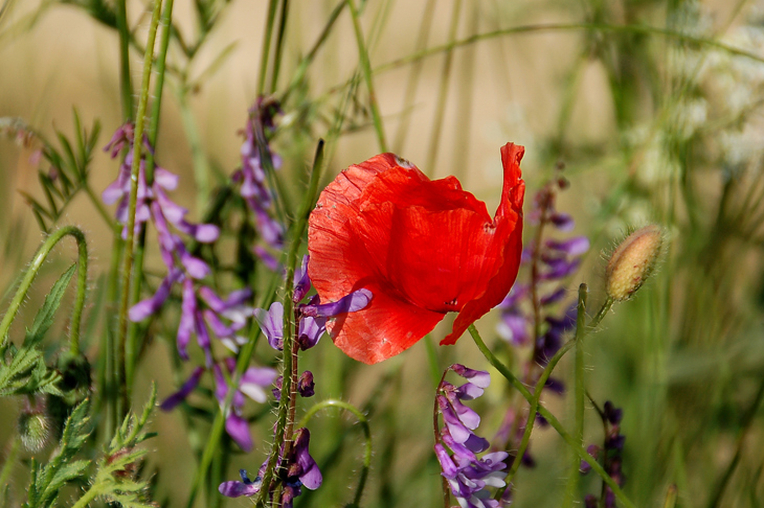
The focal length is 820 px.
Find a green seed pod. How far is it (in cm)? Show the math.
Position in the image: (633, 261)
Opposite edges: (611, 297), (657, 225)
Span in the image = sqrt((657 - 611)^2 + (297 - 225)^2) = 85 px
Physical span ≈ 2.0 cm
Distance = focal length * physical span / span in the image = 820 * 2.0 / 85 = 19.3 cm
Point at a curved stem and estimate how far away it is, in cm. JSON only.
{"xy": [137, 160], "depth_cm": 21.4}
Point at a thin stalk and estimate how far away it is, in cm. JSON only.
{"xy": [115, 248], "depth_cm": 24.8}
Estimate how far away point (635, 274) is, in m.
0.186
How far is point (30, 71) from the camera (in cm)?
36.1
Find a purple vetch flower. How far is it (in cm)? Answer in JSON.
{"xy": [466, 479], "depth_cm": 18.6}
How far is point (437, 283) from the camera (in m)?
0.184
